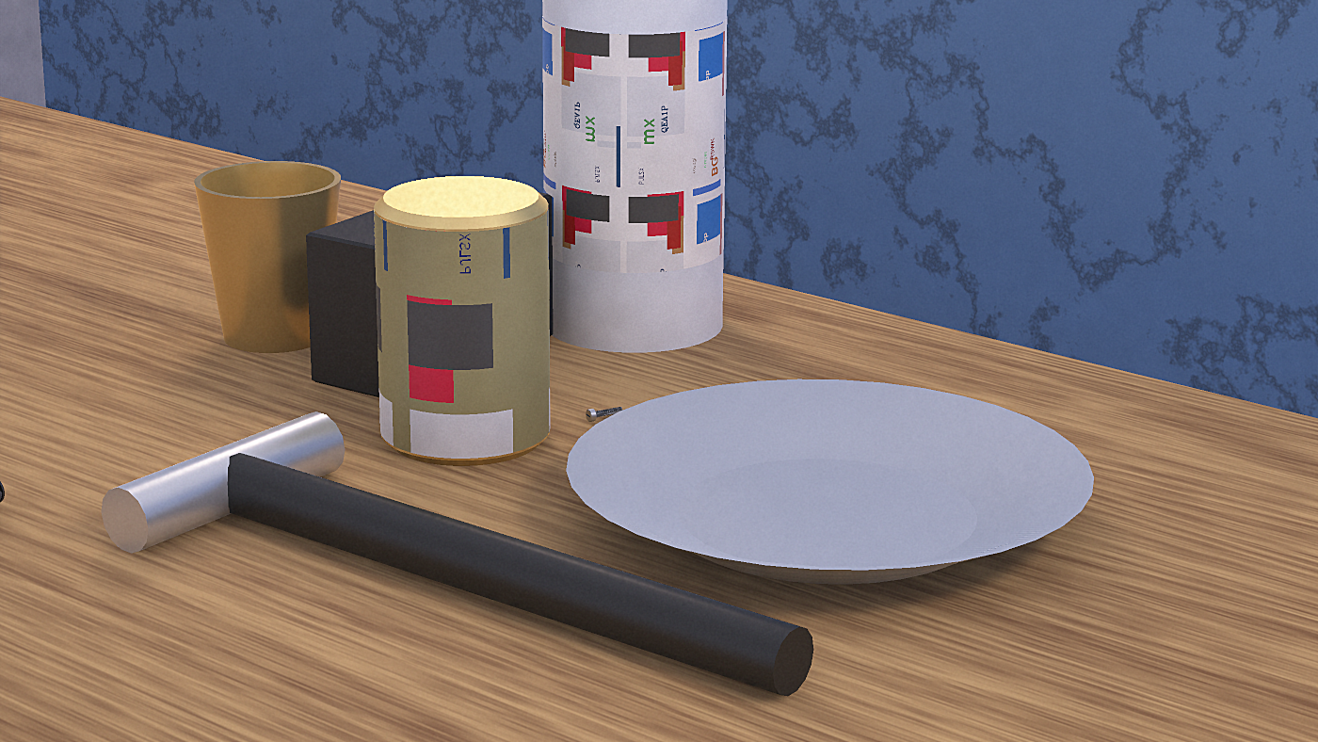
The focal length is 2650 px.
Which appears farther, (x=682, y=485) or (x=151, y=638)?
(x=682, y=485)

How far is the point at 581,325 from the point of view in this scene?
1.279 meters

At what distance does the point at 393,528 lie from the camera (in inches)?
39.82

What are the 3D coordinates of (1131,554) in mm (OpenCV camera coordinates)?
(186, 72, 1045)

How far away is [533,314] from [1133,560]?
27.2 cm

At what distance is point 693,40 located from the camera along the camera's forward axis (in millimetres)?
1235

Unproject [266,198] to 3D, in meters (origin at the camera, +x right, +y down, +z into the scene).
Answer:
(-0.183, -0.080, 1.236)

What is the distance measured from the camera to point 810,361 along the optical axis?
1.265 meters

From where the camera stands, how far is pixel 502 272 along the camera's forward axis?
1104mm

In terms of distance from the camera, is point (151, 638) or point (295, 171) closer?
point (151, 638)

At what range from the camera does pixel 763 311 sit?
1.338 m

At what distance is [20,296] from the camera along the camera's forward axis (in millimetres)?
1355

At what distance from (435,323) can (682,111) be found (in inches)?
7.83

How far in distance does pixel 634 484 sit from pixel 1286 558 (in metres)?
0.261

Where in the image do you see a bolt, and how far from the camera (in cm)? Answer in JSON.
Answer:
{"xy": [600, 413], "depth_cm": 118.5}

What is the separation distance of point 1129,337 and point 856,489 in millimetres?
394

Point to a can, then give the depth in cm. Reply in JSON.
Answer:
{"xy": [463, 319], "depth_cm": 110.6}

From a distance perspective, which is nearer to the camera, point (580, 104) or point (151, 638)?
point (151, 638)

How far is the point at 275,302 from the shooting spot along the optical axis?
4.133 feet
